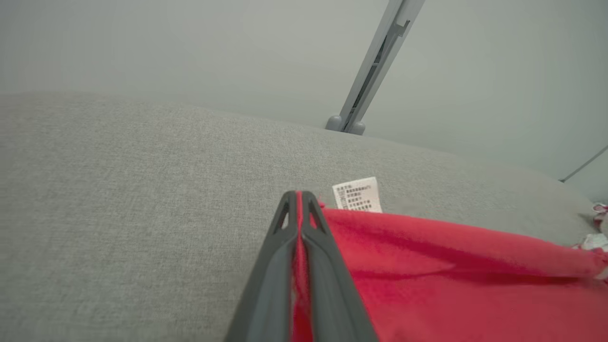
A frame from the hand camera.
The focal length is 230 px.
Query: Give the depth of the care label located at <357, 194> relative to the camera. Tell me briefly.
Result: Estimated at 5.6 inches.
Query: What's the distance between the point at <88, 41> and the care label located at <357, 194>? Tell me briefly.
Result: It comes to 26.4 inches.
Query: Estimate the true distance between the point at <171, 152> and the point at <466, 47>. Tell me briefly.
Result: I get 27.9 inches.
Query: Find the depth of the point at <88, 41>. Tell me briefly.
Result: Somewhere near 18.5 inches.
